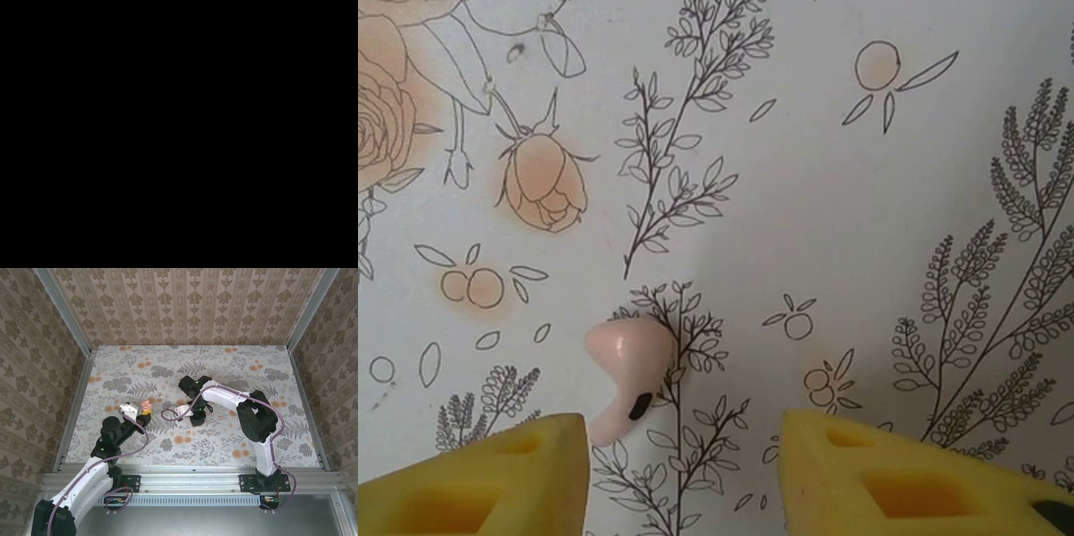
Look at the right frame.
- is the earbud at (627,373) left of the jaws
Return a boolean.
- true
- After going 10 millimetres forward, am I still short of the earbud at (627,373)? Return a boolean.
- true
